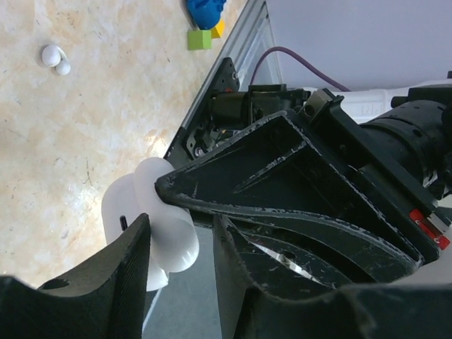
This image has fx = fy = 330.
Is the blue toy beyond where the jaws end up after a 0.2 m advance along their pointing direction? yep
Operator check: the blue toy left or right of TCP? right
